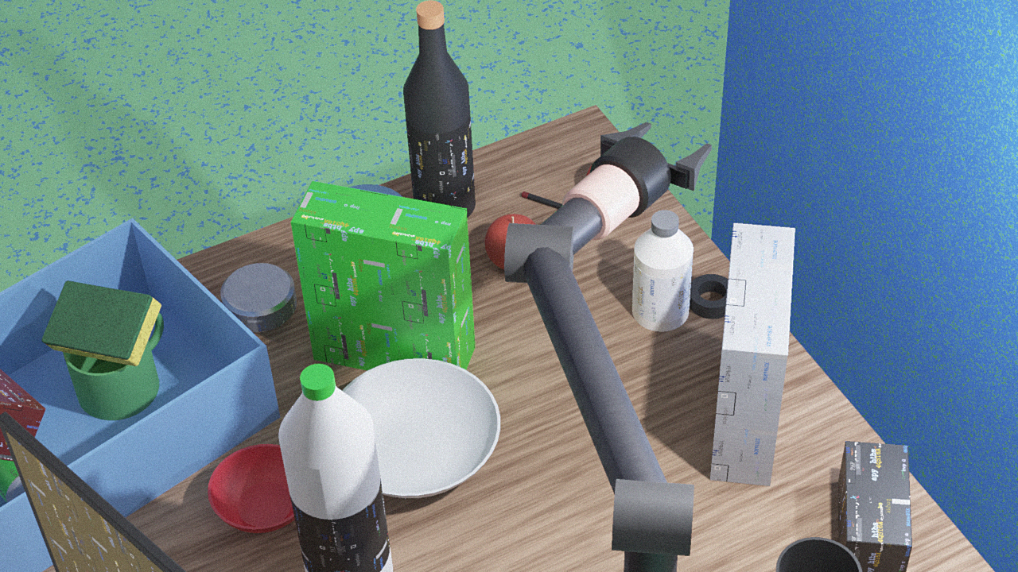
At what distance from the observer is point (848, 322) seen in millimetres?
2310

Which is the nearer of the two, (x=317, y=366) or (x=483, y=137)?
(x=317, y=366)

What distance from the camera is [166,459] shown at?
1.841 meters

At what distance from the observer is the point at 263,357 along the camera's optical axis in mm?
1856

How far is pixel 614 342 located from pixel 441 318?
0.230m

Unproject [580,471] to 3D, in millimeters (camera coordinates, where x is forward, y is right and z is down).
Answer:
(1873, 76, 198)

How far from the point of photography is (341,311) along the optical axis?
191.3 centimetres

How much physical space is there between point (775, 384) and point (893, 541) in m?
0.190

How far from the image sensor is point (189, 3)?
11.580ft

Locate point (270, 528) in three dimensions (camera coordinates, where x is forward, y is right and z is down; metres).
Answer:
(1.794, -0.243, 0.248)

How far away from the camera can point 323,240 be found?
6.026 feet

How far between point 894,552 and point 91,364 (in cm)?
90.3

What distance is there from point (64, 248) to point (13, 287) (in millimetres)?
1172

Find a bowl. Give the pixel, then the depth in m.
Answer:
(427,424), 1.918 m

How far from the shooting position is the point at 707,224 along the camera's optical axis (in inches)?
120.45

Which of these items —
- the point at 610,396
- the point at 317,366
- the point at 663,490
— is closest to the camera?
the point at 663,490

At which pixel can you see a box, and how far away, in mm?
(876, 505), 1746 mm

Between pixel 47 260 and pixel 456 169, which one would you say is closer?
pixel 456 169

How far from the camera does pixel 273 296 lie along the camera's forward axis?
6.604 ft
